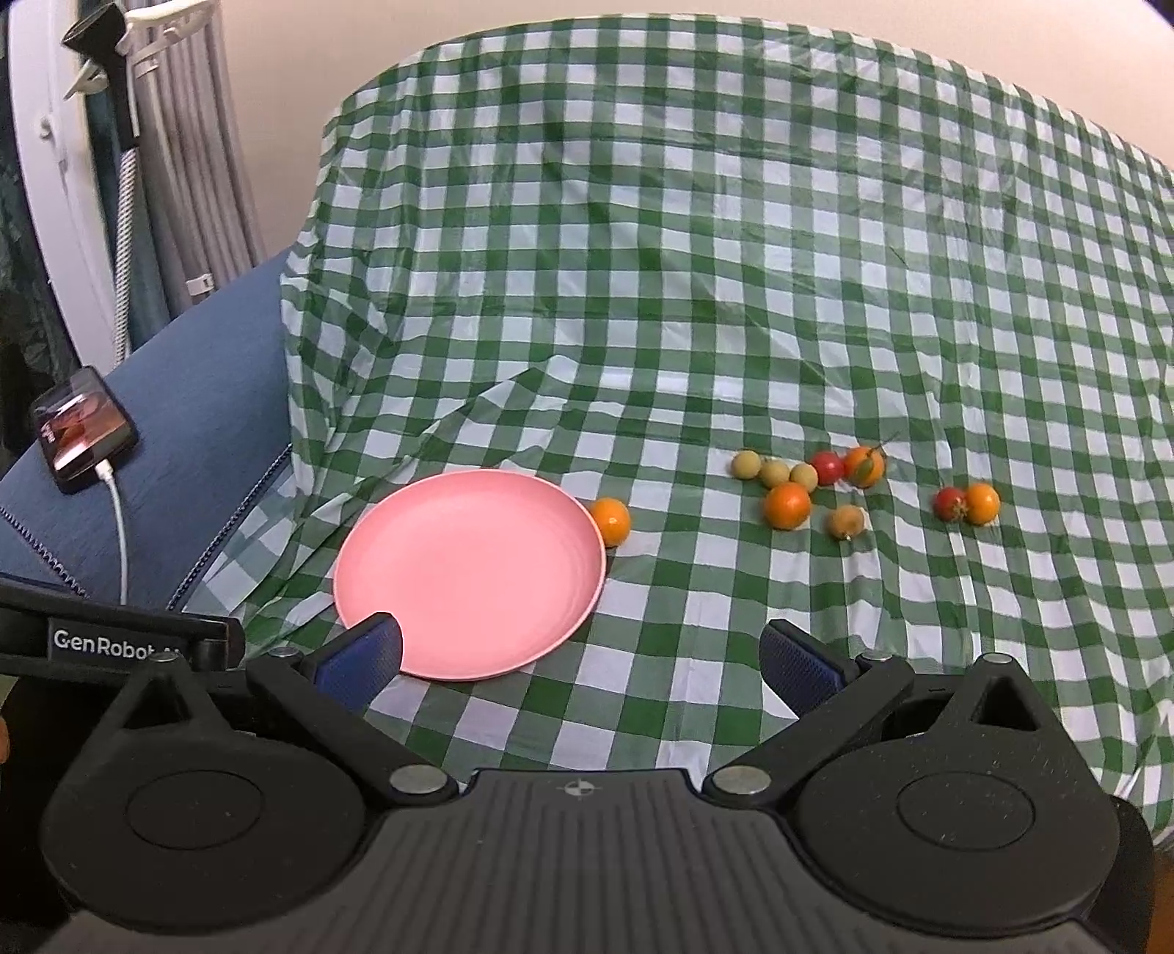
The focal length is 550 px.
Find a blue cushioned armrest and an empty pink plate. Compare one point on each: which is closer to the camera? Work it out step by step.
Blue cushioned armrest: pixel (183, 410), depth ≈ 35.0 cm
Empty pink plate: pixel (469, 573), depth ≈ 39.9 cm
Depths: 35.0 < 39.9
Closer to the camera: blue cushioned armrest
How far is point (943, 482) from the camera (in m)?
0.46
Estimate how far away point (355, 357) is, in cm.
55.3
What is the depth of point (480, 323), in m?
0.61
